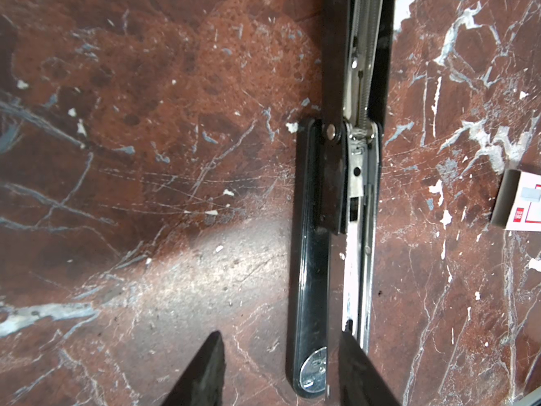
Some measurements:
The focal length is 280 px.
What's the distance to pixel (355, 179) from the camera position? -> 12.1 centimetres.
closer one? pixel (309, 388) / pixel (496, 332) -> Pixel (309, 388).
How much is the distance from pixel (299, 113) to pixel (118, 10)? -> 8.0 centimetres.
